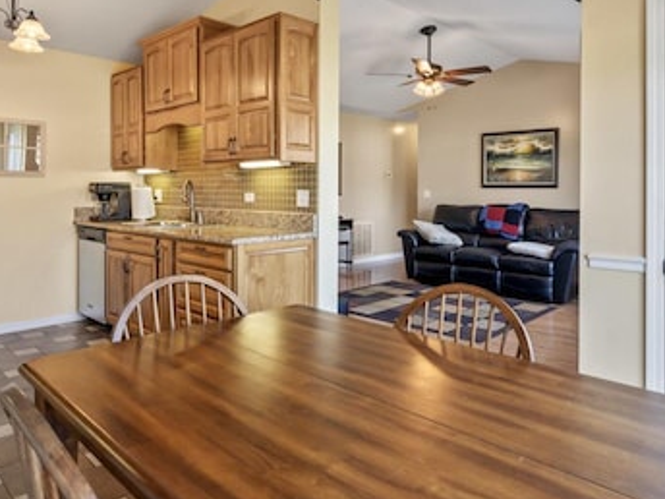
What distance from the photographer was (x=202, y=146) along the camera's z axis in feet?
13.5

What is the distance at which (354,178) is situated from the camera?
8277mm

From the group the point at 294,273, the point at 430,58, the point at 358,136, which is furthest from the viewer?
the point at 358,136

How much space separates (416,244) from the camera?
260 inches

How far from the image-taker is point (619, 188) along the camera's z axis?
2064mm

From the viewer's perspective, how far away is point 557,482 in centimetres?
79

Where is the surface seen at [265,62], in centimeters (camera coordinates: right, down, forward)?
(-44, -125, 331)

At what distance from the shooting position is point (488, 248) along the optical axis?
6.11 metres

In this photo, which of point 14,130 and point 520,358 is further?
point 14,130

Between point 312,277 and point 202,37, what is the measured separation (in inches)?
80.5

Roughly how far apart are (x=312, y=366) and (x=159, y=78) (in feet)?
12.0

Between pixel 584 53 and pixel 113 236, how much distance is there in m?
3.70

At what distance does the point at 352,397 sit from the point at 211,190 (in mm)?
3599

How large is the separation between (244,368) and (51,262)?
410 centimetres

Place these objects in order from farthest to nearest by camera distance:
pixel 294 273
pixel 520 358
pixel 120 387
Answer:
pixel 294 273 → pixel 520 358 → pixel 120 387

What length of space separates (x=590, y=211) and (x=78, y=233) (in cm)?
434

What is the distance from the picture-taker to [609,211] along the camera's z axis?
2103 mm

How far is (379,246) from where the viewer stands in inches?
346

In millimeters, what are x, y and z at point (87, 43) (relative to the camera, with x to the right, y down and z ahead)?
(-2144, -1828, 4459)

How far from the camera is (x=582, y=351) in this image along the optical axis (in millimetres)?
2250

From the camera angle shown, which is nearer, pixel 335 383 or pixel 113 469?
pixel 113 469

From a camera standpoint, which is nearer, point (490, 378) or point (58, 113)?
point (490, 378)

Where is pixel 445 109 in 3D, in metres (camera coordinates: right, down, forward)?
(1.76, -2.19, 7.65)
